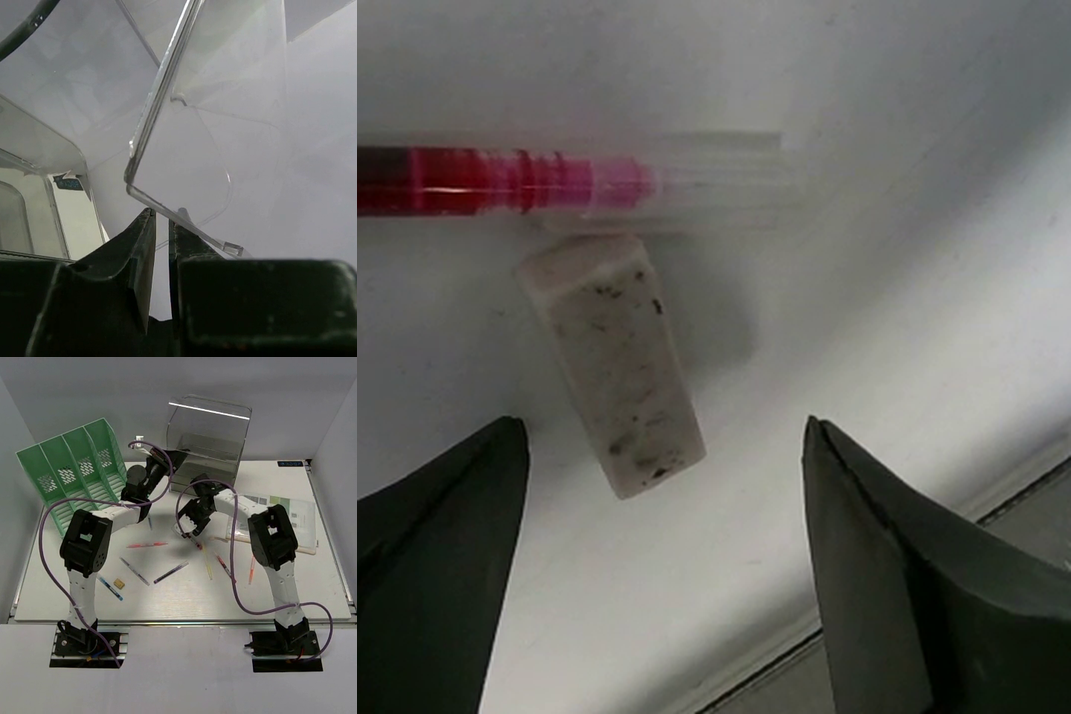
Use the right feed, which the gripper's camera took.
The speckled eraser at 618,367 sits 1.9 cm from the gripper's fingertips.
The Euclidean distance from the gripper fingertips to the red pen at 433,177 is 6.5 cm.
